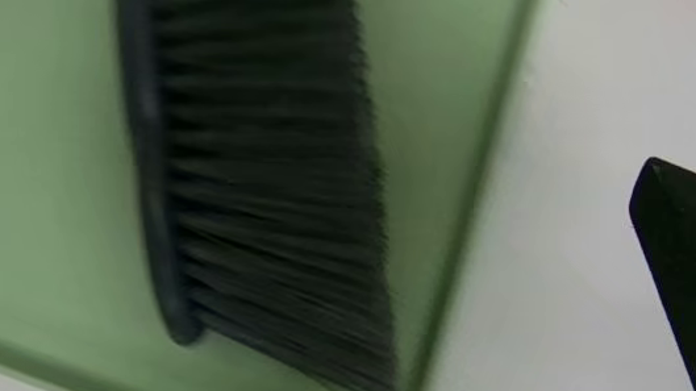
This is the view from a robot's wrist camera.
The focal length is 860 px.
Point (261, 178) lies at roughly 0.228 m from the camera.
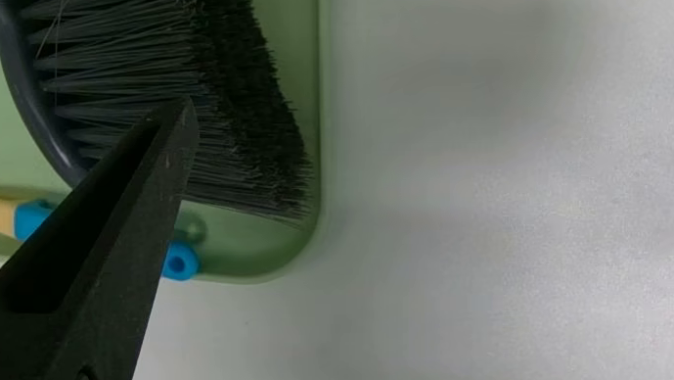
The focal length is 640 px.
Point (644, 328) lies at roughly 0.215 m from the camera.
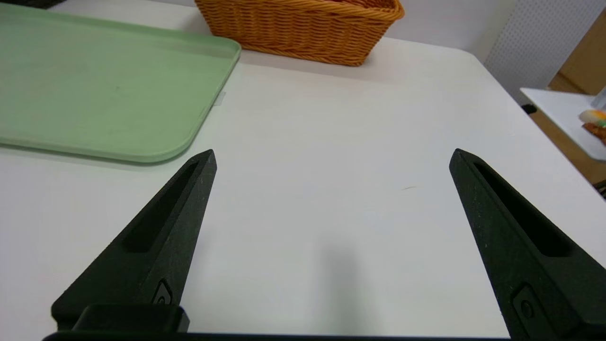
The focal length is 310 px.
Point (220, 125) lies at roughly 0.296 m from the camera.
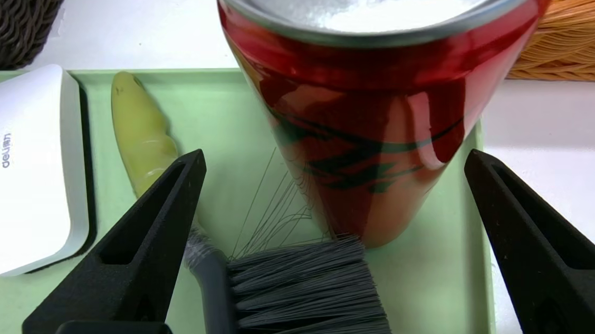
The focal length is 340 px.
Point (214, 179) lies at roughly 0.213 m from the camera.
